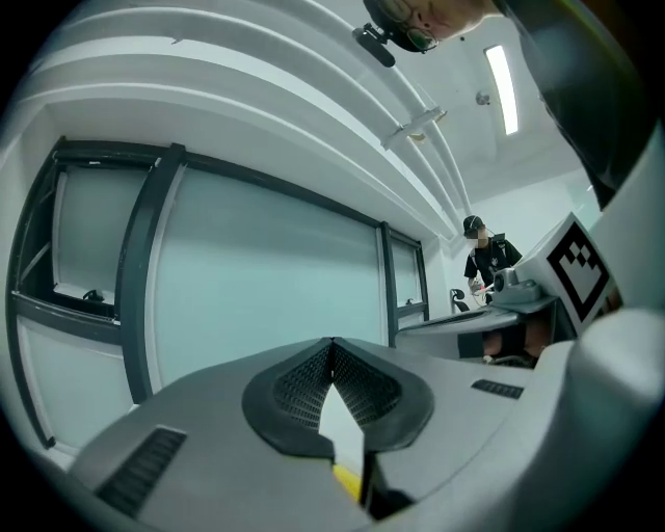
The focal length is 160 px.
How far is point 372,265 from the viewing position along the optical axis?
1.340 metres

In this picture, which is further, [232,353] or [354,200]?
[354,200]

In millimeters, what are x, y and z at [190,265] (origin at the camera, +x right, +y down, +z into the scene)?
(-610, 3, 539)

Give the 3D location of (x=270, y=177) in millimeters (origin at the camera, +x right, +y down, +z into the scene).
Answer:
(-352, -498, 790)

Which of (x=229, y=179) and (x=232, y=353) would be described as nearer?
(x=232, y=353)

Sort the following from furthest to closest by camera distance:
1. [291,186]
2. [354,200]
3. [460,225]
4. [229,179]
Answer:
1. [460,225]
2. [354,200]
3. [291,186]
4. [229,179]

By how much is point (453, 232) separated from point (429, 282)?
1.162 meters

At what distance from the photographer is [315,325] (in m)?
0.882

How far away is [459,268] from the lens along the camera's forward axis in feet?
7.845

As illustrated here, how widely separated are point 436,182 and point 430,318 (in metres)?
1.636

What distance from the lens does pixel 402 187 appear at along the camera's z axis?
1208 millimetres

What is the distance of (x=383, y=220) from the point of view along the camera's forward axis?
1.413 m

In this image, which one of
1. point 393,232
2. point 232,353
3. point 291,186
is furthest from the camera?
point 393,232

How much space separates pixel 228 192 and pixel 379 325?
4.684 feet

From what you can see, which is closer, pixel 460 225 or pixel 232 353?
pixel 232 353

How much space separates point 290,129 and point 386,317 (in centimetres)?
146.1

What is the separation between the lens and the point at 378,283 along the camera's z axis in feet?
4.437

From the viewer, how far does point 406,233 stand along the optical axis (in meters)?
1.725

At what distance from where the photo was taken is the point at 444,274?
5.810ft

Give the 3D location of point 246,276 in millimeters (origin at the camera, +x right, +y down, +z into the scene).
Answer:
(-412, 59, 696)

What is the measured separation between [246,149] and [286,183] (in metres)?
0.301

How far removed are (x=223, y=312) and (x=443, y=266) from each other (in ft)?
7.422

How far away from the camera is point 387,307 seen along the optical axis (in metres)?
1.302
